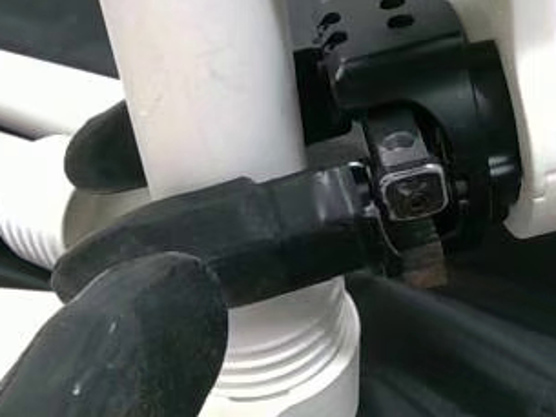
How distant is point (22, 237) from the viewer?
24.5cm

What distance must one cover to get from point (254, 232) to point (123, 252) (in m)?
0.026

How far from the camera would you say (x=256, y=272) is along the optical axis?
143 mm

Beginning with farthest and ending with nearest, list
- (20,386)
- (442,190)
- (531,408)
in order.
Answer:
(531,408) > (442,190) > (20,386)

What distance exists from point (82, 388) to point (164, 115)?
91 millimetres

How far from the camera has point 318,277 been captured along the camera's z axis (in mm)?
146

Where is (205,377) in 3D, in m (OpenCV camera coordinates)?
(-0.009, 0.022, 0.097)

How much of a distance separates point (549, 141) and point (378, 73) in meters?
0.036

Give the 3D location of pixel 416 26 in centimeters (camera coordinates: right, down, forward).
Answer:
(2.8, -3.6, 14.7)

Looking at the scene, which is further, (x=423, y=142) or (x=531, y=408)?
(x=531, y=408)

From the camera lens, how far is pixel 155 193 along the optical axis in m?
0.162

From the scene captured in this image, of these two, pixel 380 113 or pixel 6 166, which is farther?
pixel 6 166

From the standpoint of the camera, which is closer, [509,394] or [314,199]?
[314,199]

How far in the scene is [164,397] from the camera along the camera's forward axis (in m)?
0.081

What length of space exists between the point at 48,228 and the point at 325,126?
0.362 ft

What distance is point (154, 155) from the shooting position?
6.18 inches

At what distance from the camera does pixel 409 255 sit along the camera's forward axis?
145mm

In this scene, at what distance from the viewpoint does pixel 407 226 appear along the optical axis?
0.141 meters

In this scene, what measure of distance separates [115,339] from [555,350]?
180 millimetres

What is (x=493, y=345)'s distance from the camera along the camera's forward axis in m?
0.225

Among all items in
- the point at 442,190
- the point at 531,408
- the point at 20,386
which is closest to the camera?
the point at 20,386

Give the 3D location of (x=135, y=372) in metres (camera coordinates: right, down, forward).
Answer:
(-0.014, 0.016, 0.073)

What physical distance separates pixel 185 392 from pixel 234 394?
3.91 inches
